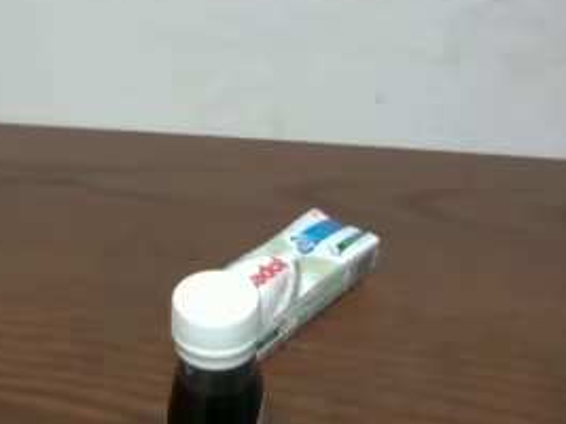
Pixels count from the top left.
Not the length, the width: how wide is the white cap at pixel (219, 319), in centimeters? 2.9 cm
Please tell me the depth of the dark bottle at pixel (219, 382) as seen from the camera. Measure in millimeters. 234 mm
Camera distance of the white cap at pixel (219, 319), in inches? 8.9 in
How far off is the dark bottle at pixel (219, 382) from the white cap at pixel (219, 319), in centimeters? 2.4 cm
